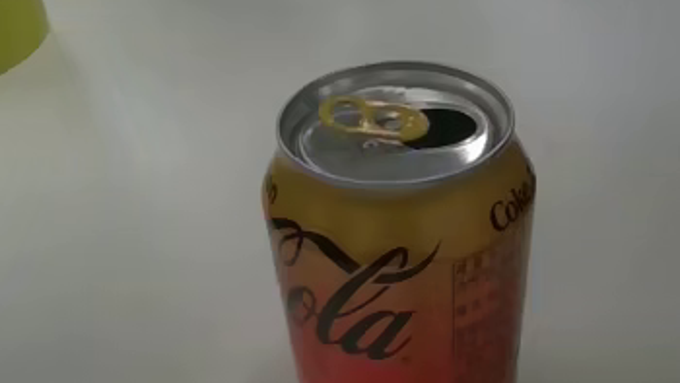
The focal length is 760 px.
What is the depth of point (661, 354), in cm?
27.8
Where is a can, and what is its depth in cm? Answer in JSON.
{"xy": [408, 290], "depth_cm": 16.9}
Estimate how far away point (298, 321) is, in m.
0.194
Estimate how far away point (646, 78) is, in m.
0.429
